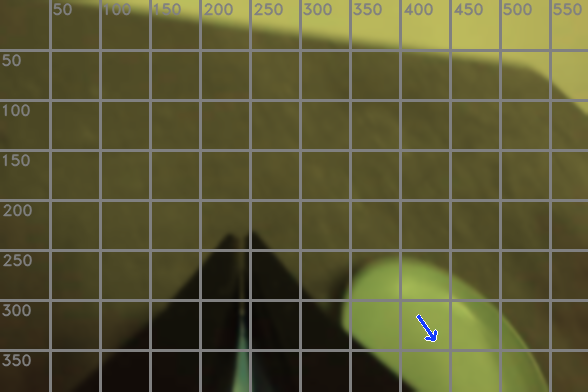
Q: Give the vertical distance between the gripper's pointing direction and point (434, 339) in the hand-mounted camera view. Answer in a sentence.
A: It's 292 millimeters down.
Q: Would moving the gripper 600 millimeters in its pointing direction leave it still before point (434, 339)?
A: No
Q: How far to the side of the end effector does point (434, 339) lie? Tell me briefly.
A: Roughly 177 millimeters right for point (434, 339).
